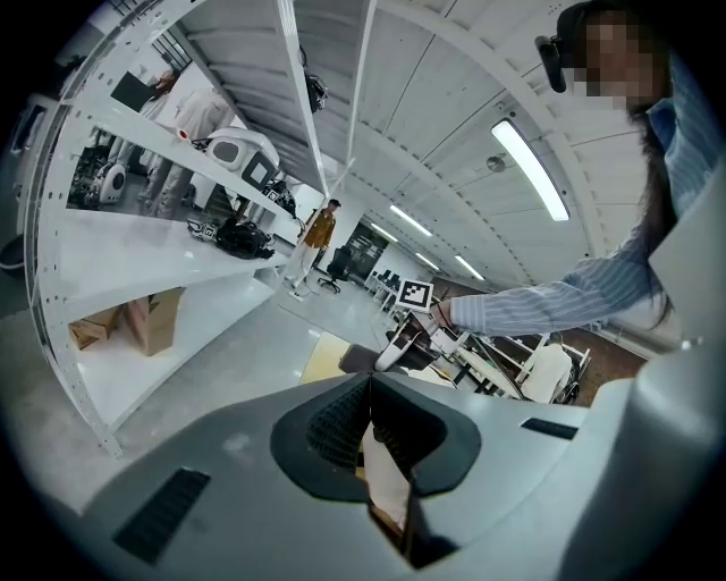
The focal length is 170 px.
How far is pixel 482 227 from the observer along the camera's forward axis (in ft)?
9.26

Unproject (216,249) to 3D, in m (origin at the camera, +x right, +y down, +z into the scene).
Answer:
(-0.860, -0.240, 0.786)

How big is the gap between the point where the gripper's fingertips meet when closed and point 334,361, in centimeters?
36.5

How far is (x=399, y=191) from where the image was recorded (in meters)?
3.64

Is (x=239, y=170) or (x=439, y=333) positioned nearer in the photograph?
(x=439, y=333)

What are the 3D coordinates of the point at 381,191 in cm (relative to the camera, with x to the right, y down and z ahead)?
(40.3, -260.7, 411.1)

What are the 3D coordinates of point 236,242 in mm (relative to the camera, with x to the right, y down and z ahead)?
(-846, -317, 943)

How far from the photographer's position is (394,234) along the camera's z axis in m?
5.29

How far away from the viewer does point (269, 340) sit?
137.7 centimetres

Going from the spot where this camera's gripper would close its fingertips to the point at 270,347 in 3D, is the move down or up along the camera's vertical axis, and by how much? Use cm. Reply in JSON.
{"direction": "down", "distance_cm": 43.5}

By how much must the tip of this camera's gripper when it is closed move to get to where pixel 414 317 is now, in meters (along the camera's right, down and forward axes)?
(0.081, -0.005, 0.197)

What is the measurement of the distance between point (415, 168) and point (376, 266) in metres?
3.26

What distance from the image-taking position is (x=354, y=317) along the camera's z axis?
3.38 metres

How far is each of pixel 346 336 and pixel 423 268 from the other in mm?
3936

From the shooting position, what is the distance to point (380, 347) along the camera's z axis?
8.829 feet

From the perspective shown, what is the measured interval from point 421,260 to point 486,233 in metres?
2.60

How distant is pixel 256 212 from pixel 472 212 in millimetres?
3371

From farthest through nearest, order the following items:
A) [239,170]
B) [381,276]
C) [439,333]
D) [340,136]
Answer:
[381,276], [340,136], [239,170], [439,333]

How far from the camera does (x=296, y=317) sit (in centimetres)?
207.7

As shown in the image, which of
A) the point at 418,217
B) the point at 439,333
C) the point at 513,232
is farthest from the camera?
the point at 418,217

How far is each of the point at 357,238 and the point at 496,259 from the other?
3918mm

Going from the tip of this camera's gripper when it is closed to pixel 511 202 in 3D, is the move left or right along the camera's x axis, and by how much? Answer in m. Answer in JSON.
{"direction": "right", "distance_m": 2.119}

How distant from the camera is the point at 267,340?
4.463ft

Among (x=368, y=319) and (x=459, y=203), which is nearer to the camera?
(x=459, y=203)

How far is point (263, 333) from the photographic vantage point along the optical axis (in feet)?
4.66

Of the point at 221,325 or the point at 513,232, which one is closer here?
the point at 221,325

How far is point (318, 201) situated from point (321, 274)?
2.29 meters
